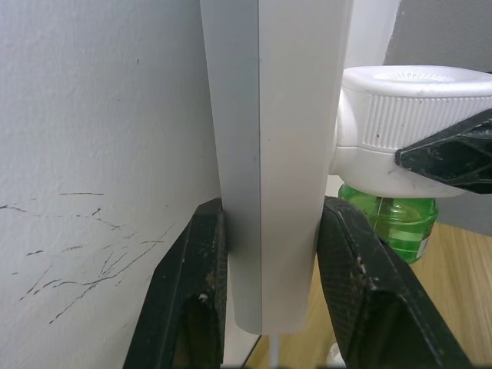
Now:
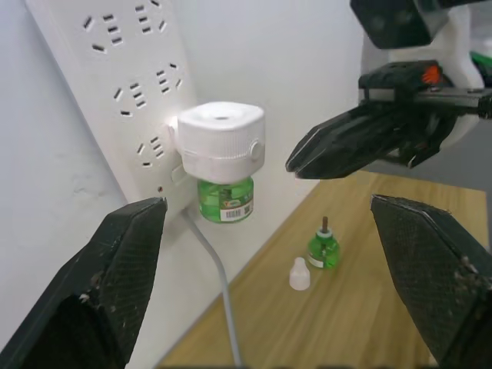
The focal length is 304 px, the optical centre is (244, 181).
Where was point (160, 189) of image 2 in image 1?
hidden
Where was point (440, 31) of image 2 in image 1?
out of view
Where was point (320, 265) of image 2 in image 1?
hidden
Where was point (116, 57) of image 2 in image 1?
out of view
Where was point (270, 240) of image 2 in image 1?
hidden
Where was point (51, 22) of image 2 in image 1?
out of view
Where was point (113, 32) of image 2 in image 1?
out of view
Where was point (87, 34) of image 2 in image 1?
out of view
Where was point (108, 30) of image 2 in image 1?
out of view
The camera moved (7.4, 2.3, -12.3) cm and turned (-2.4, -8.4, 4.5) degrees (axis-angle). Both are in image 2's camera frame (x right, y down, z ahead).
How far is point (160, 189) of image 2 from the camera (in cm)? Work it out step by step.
Same point in image 1: hidden, so can't triangulate
Estimated depth ~ 23.6 cm
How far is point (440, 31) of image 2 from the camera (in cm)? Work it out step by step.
Same point in image 1: out of view, so can't triangulate
Estimated depth ~ 16.4 cm
